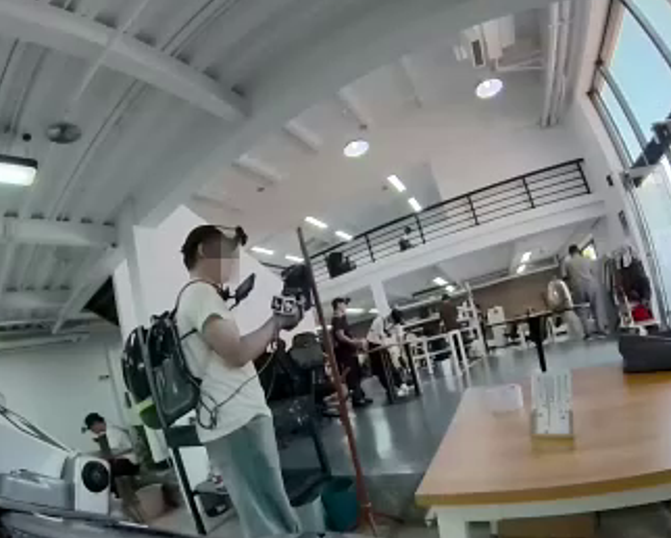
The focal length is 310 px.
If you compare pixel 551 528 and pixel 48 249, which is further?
pixel 48 249

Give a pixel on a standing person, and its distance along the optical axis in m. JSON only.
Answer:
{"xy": [226, 382], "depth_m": 1.088}

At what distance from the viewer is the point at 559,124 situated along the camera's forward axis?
19.056 ft

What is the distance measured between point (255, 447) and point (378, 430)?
1.825m

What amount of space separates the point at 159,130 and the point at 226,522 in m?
2.981

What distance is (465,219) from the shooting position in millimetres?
6484

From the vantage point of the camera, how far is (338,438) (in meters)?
2.504

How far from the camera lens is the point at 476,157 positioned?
6389mm

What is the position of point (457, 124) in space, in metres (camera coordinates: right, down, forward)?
(2.351, -2.949, 6.235)

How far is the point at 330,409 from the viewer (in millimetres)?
3494

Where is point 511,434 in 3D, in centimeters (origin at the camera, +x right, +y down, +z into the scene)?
(43.6, 37.0, 63.2)

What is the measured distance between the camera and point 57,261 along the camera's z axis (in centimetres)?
299.2

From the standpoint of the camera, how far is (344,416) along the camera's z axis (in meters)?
1.430

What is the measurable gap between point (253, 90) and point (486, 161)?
18.376 ft

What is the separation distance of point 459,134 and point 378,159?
1.675 m

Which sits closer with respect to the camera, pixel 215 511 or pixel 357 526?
pixel 357 526

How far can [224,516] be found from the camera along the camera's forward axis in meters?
1.902

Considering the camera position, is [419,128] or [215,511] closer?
[215,511]
